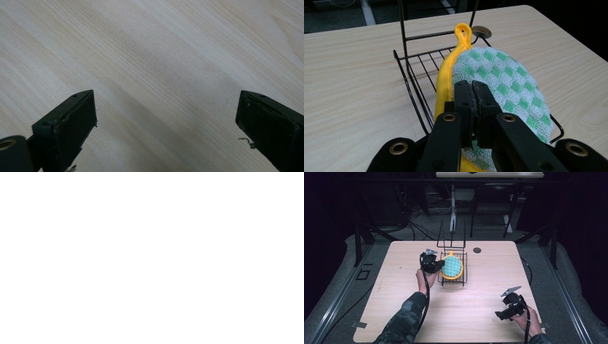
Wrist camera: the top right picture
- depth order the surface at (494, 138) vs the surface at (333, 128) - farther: The surface at (333, 128)
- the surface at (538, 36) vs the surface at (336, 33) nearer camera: The surface at (336, 33)
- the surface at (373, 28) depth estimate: 31.1cm
